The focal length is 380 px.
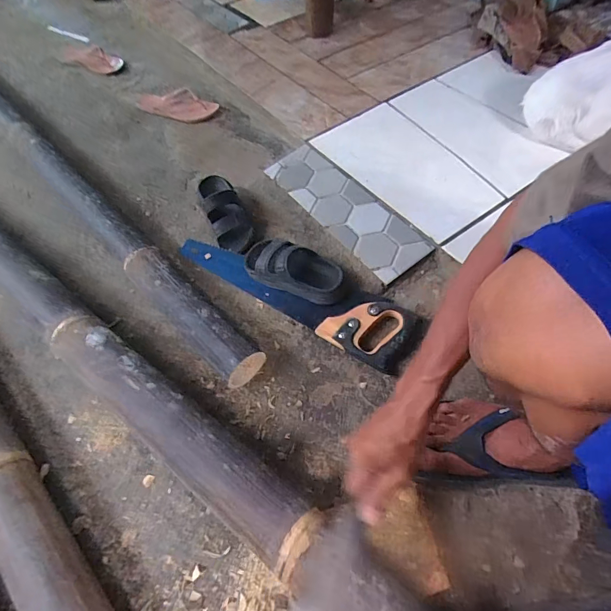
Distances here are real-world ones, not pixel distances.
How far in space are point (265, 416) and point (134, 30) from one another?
1391 mm

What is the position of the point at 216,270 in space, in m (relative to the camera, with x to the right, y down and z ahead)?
(-0.168, -0.067, 0.725)

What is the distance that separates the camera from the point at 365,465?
42.1 cm

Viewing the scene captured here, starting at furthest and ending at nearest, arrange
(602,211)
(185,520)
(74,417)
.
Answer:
(74,417), (185,520), (602,211)

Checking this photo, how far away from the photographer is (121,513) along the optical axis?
535mm

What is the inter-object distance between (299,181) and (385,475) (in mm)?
608

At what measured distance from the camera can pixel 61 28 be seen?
1.307 metres

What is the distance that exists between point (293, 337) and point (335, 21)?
104.2cm

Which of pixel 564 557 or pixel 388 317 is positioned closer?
pixel 564 557

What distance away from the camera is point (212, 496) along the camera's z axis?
44.8 centimetres

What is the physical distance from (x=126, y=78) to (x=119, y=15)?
1.310 feet

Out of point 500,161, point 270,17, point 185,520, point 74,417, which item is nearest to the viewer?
point 185,520

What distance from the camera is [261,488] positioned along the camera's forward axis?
1.448 ft

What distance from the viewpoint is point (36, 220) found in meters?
0.850

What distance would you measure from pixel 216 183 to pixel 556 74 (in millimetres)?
678

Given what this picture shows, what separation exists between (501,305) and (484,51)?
3.603 ft

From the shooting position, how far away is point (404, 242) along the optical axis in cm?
69.8

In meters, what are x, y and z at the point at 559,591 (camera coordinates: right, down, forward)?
(0.304, 0.343, 0.461)

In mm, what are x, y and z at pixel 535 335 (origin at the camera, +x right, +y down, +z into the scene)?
(111, 15, 186)

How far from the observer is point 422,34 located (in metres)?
1.091

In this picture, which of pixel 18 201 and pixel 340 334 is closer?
pixel 340 334

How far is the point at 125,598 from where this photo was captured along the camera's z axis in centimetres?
48.2

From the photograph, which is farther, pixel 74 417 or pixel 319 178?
pixel 319 178
